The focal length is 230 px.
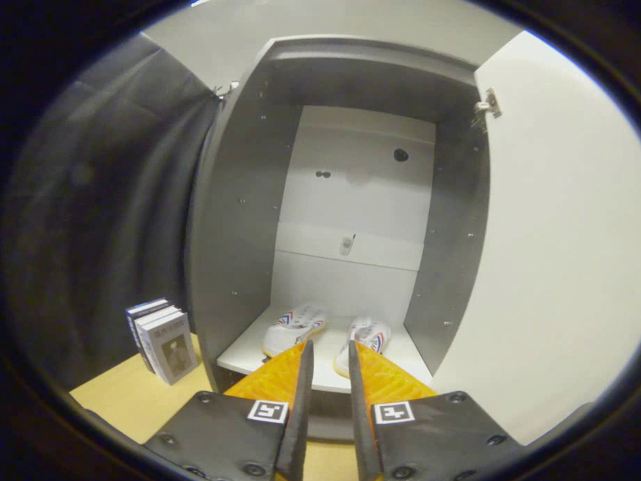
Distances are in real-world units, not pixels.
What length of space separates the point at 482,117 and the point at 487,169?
0.114 meters

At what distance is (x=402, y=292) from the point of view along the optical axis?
505mm

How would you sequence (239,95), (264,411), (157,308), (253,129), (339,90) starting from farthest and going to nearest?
(157,308)
(339,90)
(253,129)
(239,95)
(264,411)

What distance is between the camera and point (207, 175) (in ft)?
0.788

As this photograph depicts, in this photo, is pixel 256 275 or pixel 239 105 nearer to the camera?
pixel 239 105

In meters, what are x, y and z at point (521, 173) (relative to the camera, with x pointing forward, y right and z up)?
(0.165, 0.216, 0.090)

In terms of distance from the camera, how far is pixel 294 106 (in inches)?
17.93

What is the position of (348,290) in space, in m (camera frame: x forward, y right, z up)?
(0.523, 0.065, -0.136)

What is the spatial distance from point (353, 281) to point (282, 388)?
0.449m

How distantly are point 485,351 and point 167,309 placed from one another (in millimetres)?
719

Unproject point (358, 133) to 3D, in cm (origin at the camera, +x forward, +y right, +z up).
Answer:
(51.2, 9.0, 31.3)

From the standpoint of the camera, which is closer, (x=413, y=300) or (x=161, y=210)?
(x=413, y=300)

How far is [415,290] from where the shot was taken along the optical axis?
48.0 cm

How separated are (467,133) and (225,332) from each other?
22.46 inches

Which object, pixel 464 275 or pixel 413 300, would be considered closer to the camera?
pixel 464 275

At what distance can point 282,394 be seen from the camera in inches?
3.05

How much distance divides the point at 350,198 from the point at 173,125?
862 mm

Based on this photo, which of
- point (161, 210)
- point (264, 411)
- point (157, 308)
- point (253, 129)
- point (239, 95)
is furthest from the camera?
point (161, 210)

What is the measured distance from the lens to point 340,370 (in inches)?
11.68

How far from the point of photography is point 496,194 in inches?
8.61

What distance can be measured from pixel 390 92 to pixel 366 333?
578 mm

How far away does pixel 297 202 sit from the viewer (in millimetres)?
529

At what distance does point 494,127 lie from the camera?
0.209 metres
